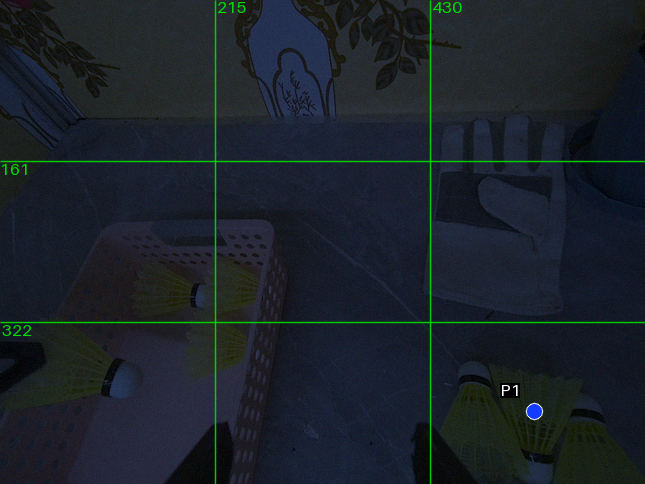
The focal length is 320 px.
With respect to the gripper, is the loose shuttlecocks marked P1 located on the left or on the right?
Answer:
Right.
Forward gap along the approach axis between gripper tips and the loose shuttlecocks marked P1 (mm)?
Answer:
Approx. 105 millimeters.
